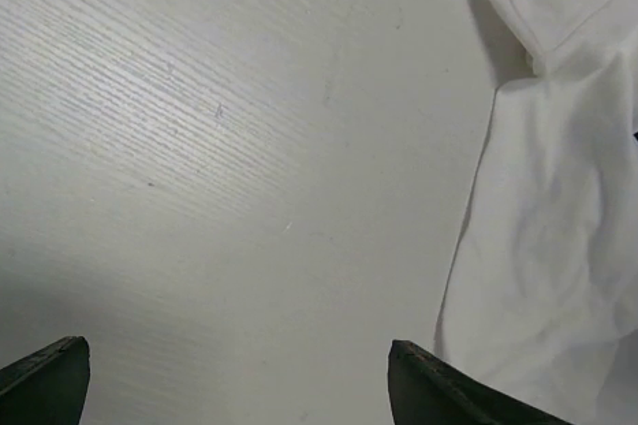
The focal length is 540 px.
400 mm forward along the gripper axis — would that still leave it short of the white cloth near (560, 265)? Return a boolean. false
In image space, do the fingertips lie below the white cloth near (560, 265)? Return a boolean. true
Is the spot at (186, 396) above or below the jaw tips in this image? below
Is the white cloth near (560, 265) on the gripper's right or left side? right
